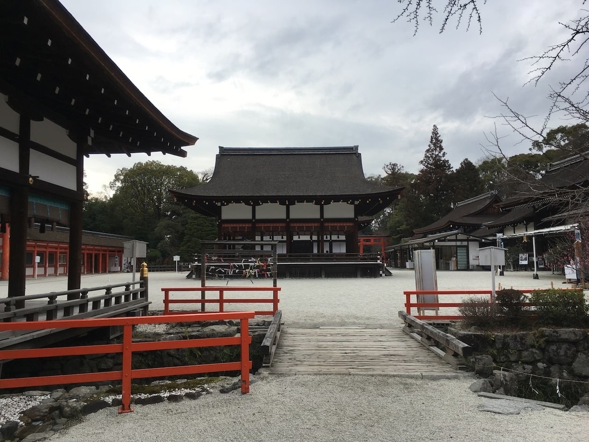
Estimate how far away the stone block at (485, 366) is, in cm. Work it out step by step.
Endpoints: (484, 354), (484, 378)
Real span ≈ 31.5 cm
Span in pixels = 378 - 354 = 24 px
Focal length ≈ 390 px
Depth = focal length * real span / span in pixels = 390 * 31.5 / 24 = 511.9 cm
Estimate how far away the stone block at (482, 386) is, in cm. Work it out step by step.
Endpoints: (468, 387), (492, 387)
Real span ≈ 29.1 cm
Span in pixels = 492 - 468 = 24 px
Depth = focal length * real span / span in pixels = 390 * 29.1 / 24 = 472.9 cm
